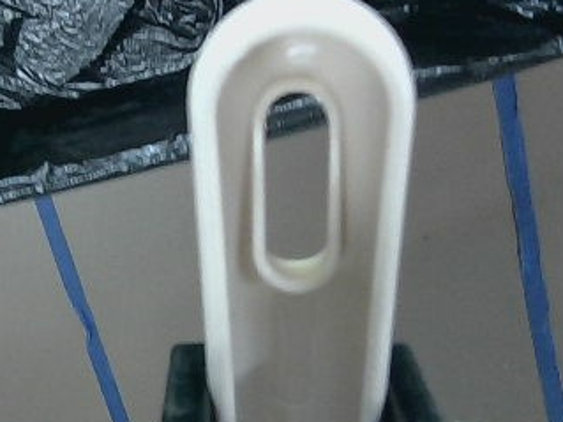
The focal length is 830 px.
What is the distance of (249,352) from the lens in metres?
0.147

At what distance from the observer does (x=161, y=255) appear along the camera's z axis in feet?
1.414

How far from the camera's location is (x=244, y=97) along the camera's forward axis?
122mm

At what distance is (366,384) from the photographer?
0.140m

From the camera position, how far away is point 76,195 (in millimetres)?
421

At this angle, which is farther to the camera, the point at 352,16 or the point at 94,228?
the point at 94,228

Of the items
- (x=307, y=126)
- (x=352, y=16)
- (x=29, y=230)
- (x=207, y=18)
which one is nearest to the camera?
(x=352, y=16)

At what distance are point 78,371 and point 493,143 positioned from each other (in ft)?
0.836

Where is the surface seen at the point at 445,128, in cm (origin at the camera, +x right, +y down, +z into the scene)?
(7.7, -3.9, 39.4)

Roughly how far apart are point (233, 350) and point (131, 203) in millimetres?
289

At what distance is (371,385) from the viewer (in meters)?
0.137

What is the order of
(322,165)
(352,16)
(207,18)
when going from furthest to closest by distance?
(322,165), (207,18), (352,16)

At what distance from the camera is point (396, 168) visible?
124 millimetres

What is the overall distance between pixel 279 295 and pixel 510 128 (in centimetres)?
27.6

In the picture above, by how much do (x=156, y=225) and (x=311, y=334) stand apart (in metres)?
0.289

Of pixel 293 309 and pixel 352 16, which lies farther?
pixel 293 309

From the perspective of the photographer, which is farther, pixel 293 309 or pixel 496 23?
pixel 496 23

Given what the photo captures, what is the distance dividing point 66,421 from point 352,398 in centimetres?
36.6

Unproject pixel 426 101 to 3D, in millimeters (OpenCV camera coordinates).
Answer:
(68, -52, 390)

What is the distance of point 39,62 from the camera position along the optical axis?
36.4 cm

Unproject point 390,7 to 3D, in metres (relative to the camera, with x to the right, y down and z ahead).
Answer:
(0.044, -0.082, 0.332)

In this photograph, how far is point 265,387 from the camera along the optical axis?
151 mm

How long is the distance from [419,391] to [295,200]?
283mm
